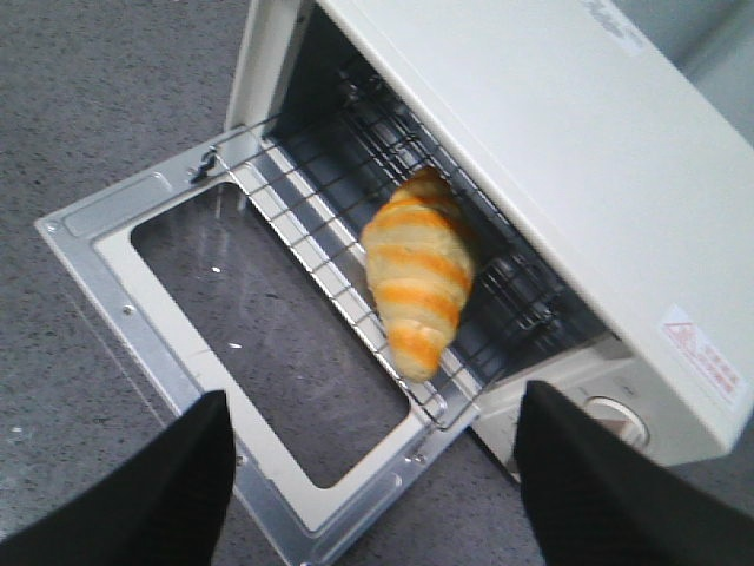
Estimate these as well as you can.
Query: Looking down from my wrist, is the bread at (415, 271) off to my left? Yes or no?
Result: no
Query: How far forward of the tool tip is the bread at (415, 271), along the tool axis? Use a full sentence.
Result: Moving straight along its axis, the tool tip reaches the level of the bread at (415, 271) after 236 mm.
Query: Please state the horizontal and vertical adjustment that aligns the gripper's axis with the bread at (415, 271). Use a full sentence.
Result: The in-plane displacement from the gripper axis to the bread at (415, 271) amounts to 24 mm right and 55 mm down.
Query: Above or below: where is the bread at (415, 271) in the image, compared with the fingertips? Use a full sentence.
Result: The bread at (415, 271) appears above the fingertips in the image.
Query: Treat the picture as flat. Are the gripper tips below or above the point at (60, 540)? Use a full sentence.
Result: In the picture, the gripper tips are above the point at (60, 540).
